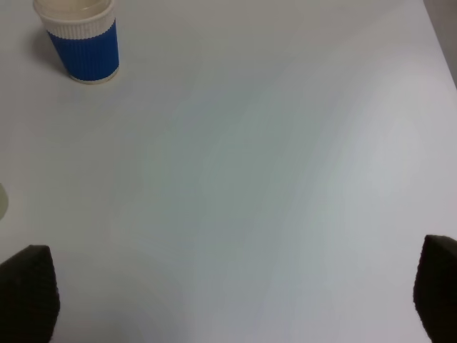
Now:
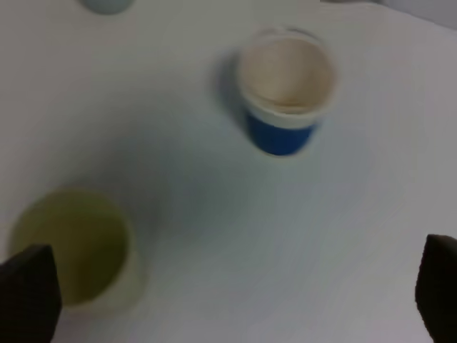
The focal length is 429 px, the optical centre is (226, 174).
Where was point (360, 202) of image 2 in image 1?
[243, 108]
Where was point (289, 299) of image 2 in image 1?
[197, 181]
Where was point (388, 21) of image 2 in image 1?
out of view
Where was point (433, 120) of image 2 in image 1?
[287, 49]
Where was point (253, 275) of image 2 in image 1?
[163, 170]
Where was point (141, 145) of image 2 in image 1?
[43, 94]
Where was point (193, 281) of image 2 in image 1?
[110, 184]
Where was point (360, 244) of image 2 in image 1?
[247, 135]
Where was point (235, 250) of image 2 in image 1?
[144, 156]
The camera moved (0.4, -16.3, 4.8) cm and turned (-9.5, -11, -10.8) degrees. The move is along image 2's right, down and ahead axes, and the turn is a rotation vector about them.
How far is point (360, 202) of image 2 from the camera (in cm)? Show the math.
In image 1: (243, 108)
Lens distortion: small
Without the rotation = (243, 108) rotated by (9.5, 11, 10.8) degrees = (349, 42)
Parallax in y = 42 - 202 = -160 px
Pixels from centre = 42 - 174 = -132 px
Depth = (focal length * move down - pixels from centre * move ahead) / parallax = (429 * (-16.3) - (-132) * 4.8) / (-160) = (-6992.7 - (-633.6)) / (-160) = -6359.1 / (-160) = 39.7 cm
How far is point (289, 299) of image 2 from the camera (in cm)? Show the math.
In image 1: (197, 181)
Lens distortion: small
Without the rotation = (197, 181) rotated by (9.5, 11, 10.8) degrees = (286, 112)
Parallax in y = 112 - 299 = -187 px
Pixels from centre = 112 - 174 = -62 px
Depth = (focal length * move down - pixels from centre * move ahead) / parallax = (429 * (-16.3) - (-62) * 4.8) / (-187) = (-6992.7 - (-297.6)) / (-187) = -6695.1 / (-187) = 35.8 cm
